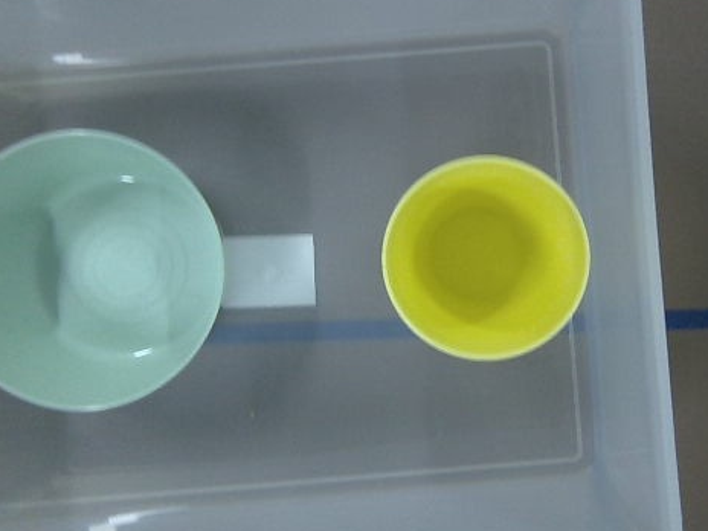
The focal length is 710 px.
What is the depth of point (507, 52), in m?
0.34
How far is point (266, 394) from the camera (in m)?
0.34
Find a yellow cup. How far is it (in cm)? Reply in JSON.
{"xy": [484, 252], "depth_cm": 34.0}
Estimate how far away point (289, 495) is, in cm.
34.2
